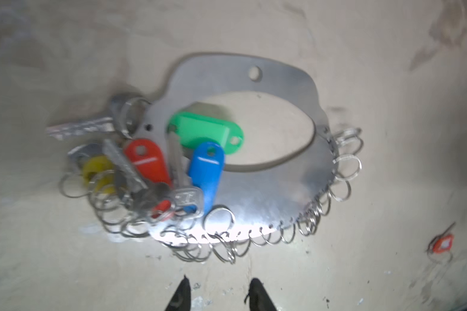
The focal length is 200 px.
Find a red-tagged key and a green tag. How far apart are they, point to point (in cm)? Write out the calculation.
Red-tagged key: at (142, 151), depth ≈ 11.8 cm
Green tag: at (198, 128), depth ≈ 12.4 cm
Gap in the image plane ≈ 3.5 cm
Depth gap = 12.4 - 11.8 = 0.6 cm
Straight-line distance = √(gap in the image plane² + depth gap²) = √(3.5² + 0.6²) = 3.6 cm
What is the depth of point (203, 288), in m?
0.171
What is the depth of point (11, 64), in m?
0.095
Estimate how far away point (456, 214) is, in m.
0.270
